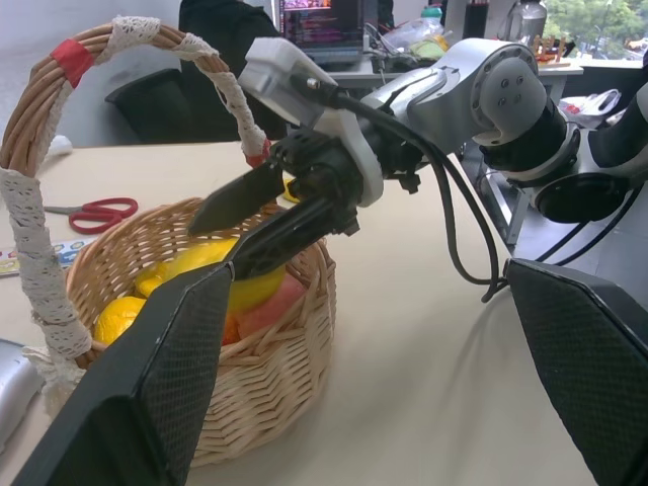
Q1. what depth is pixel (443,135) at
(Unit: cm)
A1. 26.0 centimeters

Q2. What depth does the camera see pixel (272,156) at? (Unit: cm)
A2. 25.4 centimeters

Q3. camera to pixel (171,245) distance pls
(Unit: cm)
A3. 39.1 centimeters

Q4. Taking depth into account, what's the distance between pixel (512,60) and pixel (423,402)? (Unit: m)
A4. 0.251 meters

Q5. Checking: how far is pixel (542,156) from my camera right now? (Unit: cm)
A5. 30.3 centimeters

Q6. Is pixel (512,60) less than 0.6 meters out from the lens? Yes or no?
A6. yes

